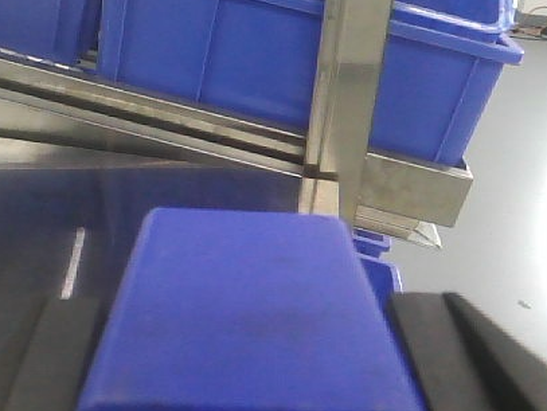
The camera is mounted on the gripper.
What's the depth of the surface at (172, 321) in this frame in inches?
3.6
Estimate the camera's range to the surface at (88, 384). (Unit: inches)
3.2
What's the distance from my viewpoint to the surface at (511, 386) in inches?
3.3
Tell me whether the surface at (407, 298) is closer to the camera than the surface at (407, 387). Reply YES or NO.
NO
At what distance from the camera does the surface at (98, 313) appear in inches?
4.0
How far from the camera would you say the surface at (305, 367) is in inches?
3.3
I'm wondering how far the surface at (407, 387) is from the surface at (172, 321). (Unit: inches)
1.2
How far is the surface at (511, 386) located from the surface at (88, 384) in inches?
2.0
